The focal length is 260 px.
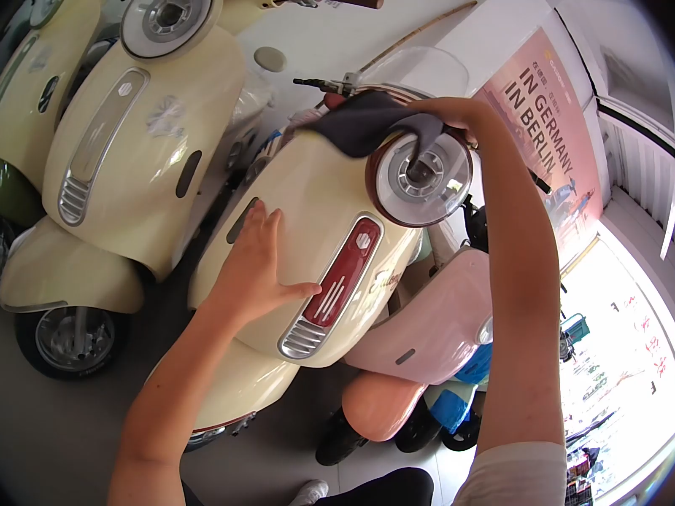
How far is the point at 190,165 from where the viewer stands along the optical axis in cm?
37.9

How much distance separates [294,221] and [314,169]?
0.103 metres

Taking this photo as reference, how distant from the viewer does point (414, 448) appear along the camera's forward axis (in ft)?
3.163

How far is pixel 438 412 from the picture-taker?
0.939m

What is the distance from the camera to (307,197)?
466mm

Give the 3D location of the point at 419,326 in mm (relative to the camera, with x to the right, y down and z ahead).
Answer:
(247, 221, 732)

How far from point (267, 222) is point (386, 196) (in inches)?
10.38

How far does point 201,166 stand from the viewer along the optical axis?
0.410 meters

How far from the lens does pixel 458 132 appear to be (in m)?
0.312

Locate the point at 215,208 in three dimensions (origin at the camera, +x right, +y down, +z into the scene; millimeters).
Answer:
(-535, -198, 1038)

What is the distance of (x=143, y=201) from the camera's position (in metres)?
0.356

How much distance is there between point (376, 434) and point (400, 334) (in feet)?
1.105

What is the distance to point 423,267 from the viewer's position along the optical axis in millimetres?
1375

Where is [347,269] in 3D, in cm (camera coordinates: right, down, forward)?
(1.6, 2.6, 41.8)

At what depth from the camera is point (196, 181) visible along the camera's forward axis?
0.419 metres

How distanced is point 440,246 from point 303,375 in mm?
982
